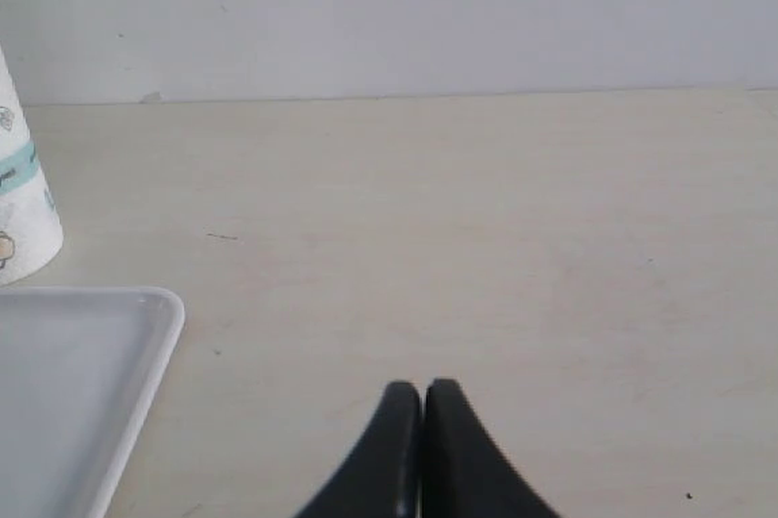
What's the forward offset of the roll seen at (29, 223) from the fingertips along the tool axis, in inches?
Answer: I'd say 11.6 inches.
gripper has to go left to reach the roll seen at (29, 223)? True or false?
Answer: True.
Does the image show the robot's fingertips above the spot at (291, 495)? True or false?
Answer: True.
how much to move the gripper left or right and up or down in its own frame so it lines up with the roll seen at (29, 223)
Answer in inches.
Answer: The alignment correction needed for the roll seen at (29, 223) in gripper coordinates is 9.5 inches to the left and 2.3 inches down.
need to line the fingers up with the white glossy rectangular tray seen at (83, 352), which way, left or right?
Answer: It's left for the white glossy rectangular tray seen at (83, 352).
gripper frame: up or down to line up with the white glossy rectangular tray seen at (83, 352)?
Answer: For pointing at the white glossy rectangular tray seen at (83, 352), the required vertical shift in the end effector's frame is down.
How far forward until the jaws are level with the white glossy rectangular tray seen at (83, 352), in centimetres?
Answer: That'd be 22.1 centimetres.
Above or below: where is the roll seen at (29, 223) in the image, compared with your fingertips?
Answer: The roll seen at (29, 223) appears above the fingertips in the image.
